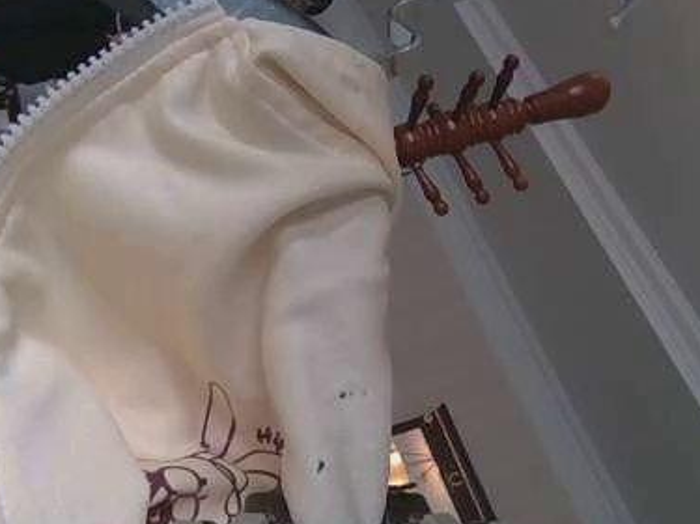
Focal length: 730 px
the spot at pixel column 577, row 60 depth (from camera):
3.1 metres
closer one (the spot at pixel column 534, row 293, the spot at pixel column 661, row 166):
The spot at pixel column 661, row 166
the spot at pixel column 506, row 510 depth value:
3.4 metres
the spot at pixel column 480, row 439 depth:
3.6 metres
